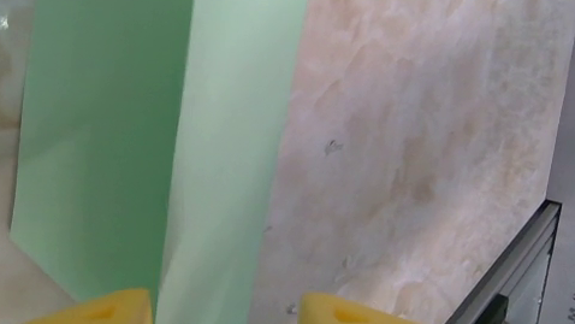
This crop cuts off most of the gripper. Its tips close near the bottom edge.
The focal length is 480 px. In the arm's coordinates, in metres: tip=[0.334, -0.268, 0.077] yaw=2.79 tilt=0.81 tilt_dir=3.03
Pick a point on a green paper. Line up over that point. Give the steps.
Green paper: at (113, 9)
Spot straight below the gripper: (86, 226)
Error right in the picture ≈ 0.012 m
Error up in the picture ≈ 0.058 m
Picture right, in the arm's axes = (cos(yaw), sin(yaw)) = (cos(2.79), sin(2.79)) = (-0.939, 0.344)
Picture up, in the arm's axes = (-sin(yaw), cos(yaw)) = (-0.344, -0.939)
Move = error right × picture right + error up × picture up = 0.012 × (-0.939, 0.344) + 0.058 × (-0.344, -0.939) = (-0.031, -0.050) m
Target = tip + move = (0.334, -0.268) + (-0.031, -0.050) = (0.303, -0.318) m
Length of the move = √((-0.031)² + (-0.050)²) = 0.059 m
Already lined up (within 0.02 m)? 0.059 ≥ 0.02, so no
